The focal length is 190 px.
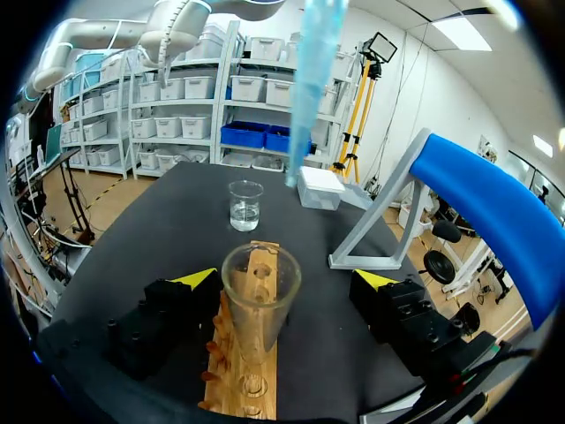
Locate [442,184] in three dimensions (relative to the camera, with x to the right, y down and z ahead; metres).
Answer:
(0.177, -0.025, 0.155)

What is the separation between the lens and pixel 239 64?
1.363 m

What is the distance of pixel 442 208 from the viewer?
7.257ft

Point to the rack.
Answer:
(250, 375)

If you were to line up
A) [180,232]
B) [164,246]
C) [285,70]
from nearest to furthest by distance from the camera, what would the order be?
1. [164,246]
2. [180,232]
3. [285,70]

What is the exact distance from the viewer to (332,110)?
189.8 cm

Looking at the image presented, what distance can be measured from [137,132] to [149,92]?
47.8 centimetres

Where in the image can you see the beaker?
(244, 204)

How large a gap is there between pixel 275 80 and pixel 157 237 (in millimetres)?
1479

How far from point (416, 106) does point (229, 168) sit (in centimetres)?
269.3

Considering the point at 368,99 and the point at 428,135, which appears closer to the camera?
the point at 428,135

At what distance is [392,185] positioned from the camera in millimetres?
233

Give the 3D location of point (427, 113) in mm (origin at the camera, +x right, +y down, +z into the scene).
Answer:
(2079, -1369, 1890)

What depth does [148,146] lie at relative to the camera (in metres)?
1.881

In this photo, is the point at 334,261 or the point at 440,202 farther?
the point at 440,202

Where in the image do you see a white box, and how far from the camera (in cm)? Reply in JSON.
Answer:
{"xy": [320, 187], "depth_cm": 45.1}

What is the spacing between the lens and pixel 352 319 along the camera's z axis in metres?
0.231

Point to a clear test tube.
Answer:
(259, 300)

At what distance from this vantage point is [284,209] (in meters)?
0.455

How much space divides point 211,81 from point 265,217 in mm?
1729

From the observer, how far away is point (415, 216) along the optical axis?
0.261 m
